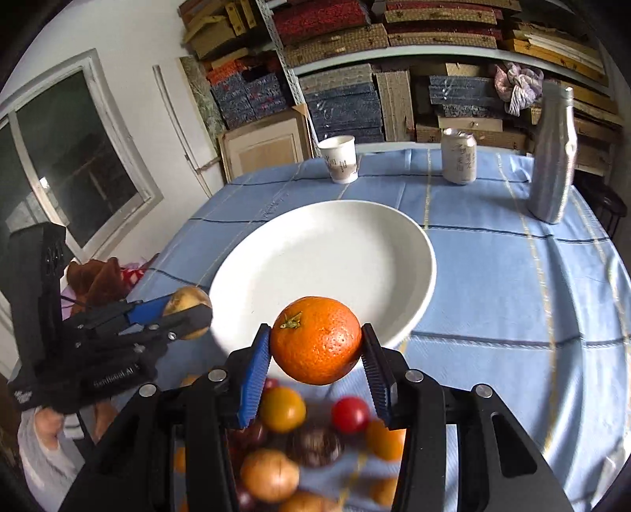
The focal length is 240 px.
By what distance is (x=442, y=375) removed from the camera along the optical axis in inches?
6.75

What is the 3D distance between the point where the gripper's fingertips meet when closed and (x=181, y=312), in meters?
0.099

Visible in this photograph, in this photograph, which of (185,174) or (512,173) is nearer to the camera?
(512,173)

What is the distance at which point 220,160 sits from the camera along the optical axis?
1.478m

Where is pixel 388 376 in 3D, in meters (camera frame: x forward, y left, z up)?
(0.072, -0.024, -0.036)

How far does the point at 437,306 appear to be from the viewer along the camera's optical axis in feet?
0.721

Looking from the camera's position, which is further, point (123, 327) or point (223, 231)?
point (223, 231)

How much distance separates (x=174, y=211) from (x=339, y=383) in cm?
143.6

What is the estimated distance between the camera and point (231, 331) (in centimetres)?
24.1

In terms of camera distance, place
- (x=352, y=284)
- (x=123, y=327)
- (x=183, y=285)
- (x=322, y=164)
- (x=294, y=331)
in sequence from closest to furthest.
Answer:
(x=294, y=331) < (x=123, y=327) < (x=352, y=284) < (x=183, y=285) < (x=322, y=164)

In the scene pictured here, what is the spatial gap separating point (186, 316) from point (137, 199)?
4.635 ft

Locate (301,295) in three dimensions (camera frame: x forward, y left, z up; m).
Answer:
(0.274, 0.017, -0.031)

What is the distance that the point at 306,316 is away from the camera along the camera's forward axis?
0.342ft

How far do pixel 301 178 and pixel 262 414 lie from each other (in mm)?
493

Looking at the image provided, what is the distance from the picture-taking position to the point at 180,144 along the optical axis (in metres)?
1.173

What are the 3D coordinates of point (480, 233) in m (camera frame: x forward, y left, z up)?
(0.266, -0.215, 0.046)

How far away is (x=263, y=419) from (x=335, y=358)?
11.9 cm

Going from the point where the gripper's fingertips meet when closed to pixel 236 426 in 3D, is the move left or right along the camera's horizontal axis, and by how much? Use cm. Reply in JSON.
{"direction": "left", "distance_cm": 2.5}

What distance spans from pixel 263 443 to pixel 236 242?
1.093 ft

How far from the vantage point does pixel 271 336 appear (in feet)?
0.353

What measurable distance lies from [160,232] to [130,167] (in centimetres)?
44.3

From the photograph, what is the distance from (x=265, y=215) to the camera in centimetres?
45.2

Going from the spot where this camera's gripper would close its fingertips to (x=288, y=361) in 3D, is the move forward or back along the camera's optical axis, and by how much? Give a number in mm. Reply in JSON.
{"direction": "back", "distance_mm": 31}

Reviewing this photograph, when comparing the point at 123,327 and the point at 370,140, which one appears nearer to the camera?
the point at 123,327

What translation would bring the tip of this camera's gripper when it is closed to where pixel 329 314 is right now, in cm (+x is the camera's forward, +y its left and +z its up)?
(-2.3, -0.4, 1.6)

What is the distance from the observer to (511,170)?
1.123ft

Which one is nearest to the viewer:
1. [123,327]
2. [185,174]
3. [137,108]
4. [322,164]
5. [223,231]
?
[123,327]
